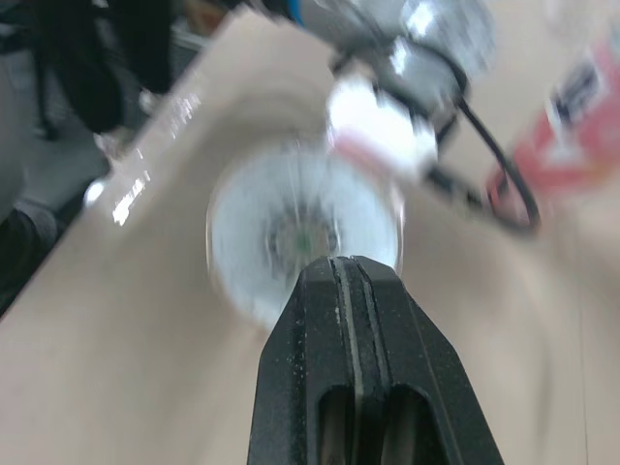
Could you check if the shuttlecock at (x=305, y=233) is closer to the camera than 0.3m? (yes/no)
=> yes
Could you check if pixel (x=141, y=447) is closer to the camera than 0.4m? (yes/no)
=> yes
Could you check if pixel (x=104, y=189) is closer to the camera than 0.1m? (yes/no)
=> no
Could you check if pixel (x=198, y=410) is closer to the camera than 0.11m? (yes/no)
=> no
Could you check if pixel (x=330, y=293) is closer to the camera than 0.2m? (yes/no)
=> yes
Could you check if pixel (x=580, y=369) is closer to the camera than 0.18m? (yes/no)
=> no
